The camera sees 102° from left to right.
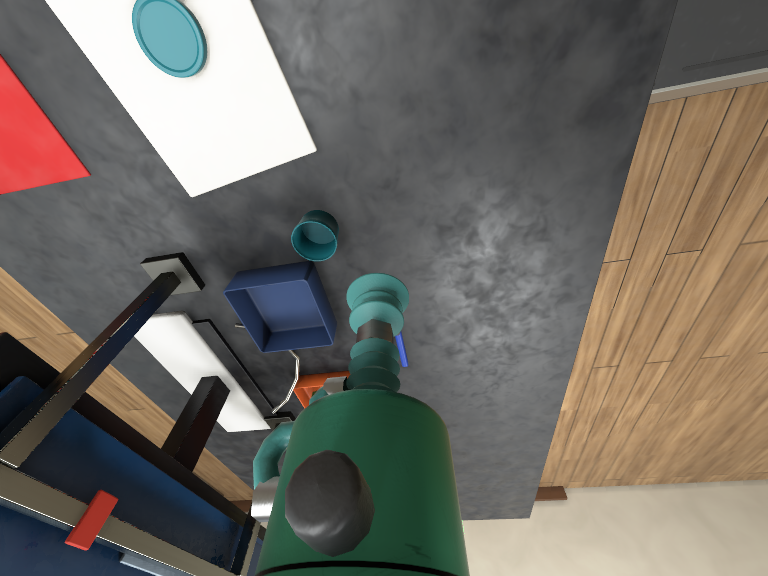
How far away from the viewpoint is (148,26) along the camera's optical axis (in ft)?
1.062

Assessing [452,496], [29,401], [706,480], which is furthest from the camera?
[706,480]

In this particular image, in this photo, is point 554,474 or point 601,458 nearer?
point 601,458

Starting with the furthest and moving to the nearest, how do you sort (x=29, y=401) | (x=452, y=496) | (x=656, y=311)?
(x=656, y=311) > (x=29, y=401) > (x=452, y=496)

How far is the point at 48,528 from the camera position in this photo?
0.342m

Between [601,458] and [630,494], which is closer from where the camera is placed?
[601,458]

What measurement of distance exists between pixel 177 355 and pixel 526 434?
87.3 centimetres

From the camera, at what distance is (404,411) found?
0.067 meters

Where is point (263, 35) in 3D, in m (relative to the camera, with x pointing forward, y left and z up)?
(0.332, 0.128, 0.267)

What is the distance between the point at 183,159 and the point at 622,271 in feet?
5.431

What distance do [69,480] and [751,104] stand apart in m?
1.844

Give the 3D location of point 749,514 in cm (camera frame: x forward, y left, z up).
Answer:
(252.0, -293.8, -182.1)

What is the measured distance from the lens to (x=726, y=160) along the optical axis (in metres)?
1.100

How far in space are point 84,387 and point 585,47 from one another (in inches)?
26.60

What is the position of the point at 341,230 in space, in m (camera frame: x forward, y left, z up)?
(0.479, 0.065, 0.088)

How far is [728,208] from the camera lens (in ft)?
3.960

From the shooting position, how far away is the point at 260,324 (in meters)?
0.583

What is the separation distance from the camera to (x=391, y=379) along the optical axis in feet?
0.294

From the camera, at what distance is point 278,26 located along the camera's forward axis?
0.332 m

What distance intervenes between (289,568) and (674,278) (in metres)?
1.905

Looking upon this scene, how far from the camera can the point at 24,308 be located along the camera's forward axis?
1628mm

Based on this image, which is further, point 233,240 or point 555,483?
point 555,483

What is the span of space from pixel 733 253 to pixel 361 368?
6.372ft
